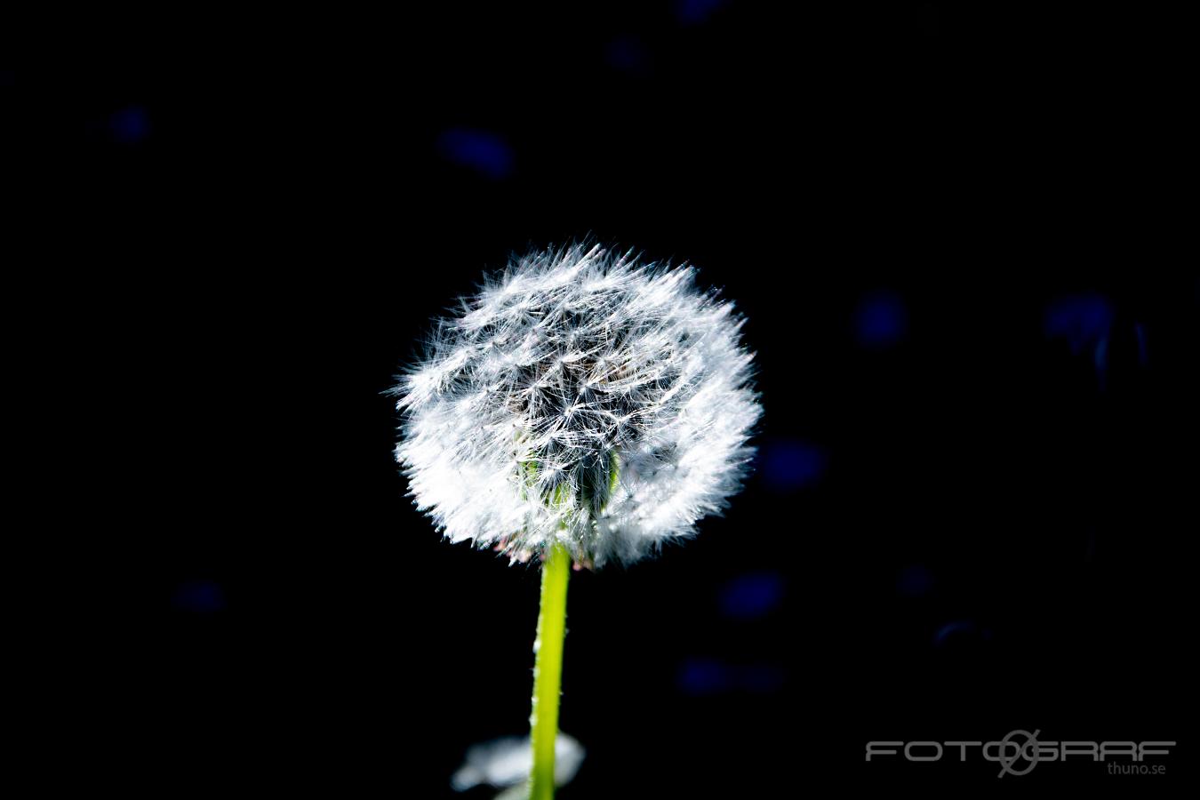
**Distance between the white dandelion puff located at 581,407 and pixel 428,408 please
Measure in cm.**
2.0 centimeters

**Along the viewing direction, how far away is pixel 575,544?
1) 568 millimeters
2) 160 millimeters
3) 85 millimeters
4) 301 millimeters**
3

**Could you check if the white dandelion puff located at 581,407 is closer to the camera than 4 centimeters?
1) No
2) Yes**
1

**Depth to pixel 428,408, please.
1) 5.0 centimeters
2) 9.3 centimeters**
2

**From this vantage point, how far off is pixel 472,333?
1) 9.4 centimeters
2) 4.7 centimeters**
1

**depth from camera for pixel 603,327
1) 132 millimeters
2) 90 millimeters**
2

